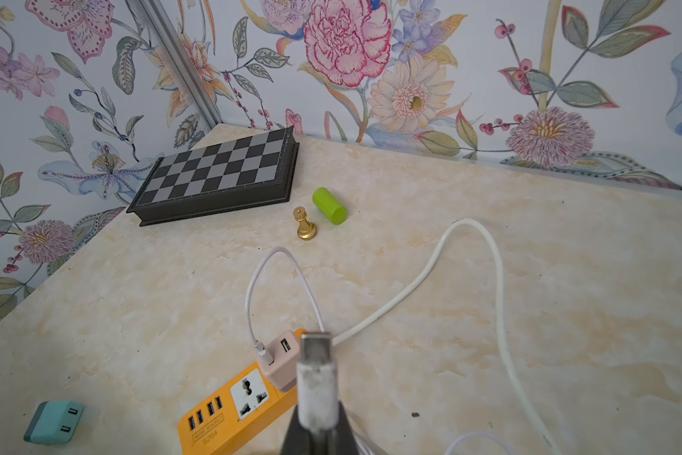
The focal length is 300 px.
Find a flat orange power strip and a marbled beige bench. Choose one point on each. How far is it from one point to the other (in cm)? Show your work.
Flat orange power strip: at (231, 417), depth: about 29.7 cm
Marbled beige bench: at (598, 342), depth: about 27.5 cm
Difference in the image plane: about 34.7 cm
Depth difference = 29.7 - 27.5 = 2.2 cm
Distance = sqrt(difference in the image plane^2 + depth difference^2) = sqrt(34.7^2 + 2.2^2) = 34.8 cm
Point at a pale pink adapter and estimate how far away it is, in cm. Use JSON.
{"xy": [285, 360], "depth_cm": 26.7}
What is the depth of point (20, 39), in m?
0.51
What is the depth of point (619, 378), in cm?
25.5
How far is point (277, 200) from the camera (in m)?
0.52
